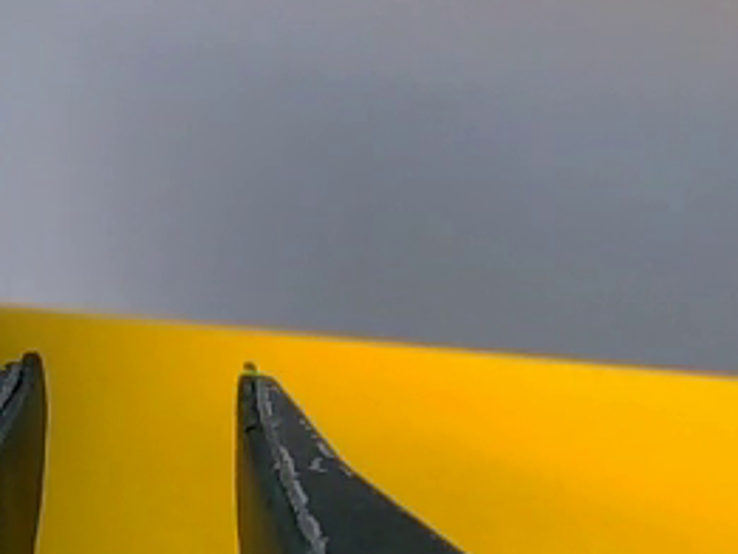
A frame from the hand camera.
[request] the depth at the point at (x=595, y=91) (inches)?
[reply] 15.5 inches
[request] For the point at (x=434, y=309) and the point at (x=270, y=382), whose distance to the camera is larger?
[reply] the point at (x=434, y=309)
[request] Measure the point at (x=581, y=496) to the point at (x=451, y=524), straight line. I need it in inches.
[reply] 1.5 inches
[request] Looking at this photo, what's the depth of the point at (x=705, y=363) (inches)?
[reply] 20.3 inches
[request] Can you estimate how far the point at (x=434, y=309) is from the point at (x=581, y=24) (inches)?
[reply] 6.4 inches
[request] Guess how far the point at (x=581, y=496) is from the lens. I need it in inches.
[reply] 12.7 inches
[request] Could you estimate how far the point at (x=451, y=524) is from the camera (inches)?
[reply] 12.2 inches
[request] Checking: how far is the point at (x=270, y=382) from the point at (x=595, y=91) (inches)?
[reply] 11.1 inches
